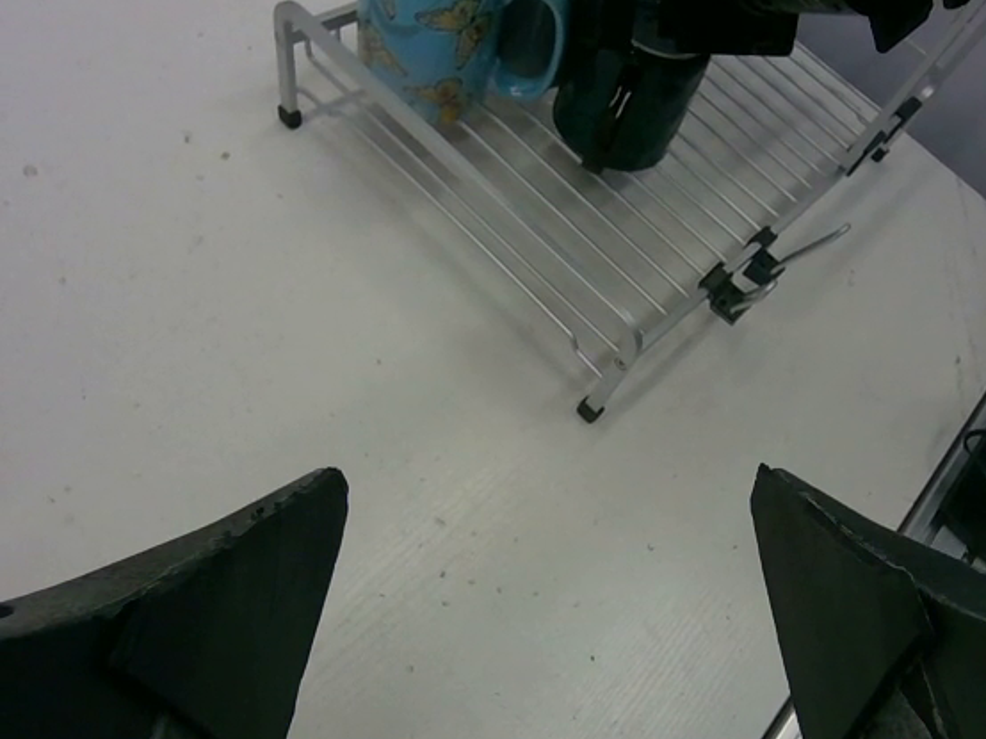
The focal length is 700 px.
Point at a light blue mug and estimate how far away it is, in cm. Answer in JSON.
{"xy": [429, 20], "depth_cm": 38.7}
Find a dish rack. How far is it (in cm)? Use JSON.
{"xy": [618, 253], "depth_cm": 50.9}
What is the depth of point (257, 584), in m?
0.107
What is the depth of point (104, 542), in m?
0.341
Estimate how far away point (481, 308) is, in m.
0.458
